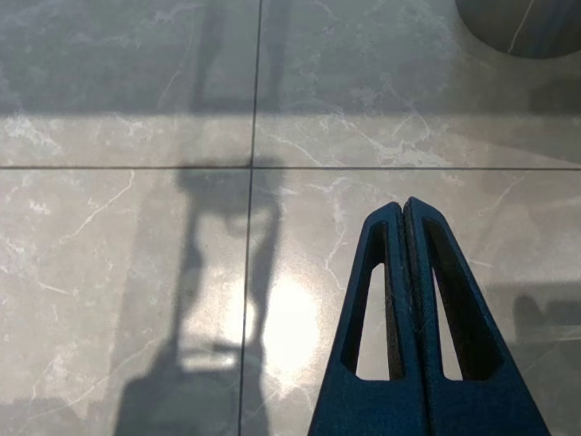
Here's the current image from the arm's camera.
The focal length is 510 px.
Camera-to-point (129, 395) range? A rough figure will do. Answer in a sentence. Along the camera's viewing axis, point (129, 395) is 65 cm out.
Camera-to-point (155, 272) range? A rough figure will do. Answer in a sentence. Along the camera's viewing axis, point (155, 272) is 67 cm out.
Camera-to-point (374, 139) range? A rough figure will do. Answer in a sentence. Along the camera's viewing axis, point (374, 139) is 66 cm out.
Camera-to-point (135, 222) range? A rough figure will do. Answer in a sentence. Along the camera's viewing axis, point (135, 222) is 69 cm out.
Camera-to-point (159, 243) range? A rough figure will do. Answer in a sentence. Along the camera's viewing axis, point (159, 243) is 68 cm out.
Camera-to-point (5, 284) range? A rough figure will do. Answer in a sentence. Along the camera's viewing axis, point (5, 284) is 70 cm out.
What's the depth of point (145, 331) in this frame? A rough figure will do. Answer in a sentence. Point (145, 331) is at a depth of 66 cm.
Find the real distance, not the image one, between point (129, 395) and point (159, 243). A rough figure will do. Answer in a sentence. From point (129, 395) to point (159, 243) it is 19 cm.
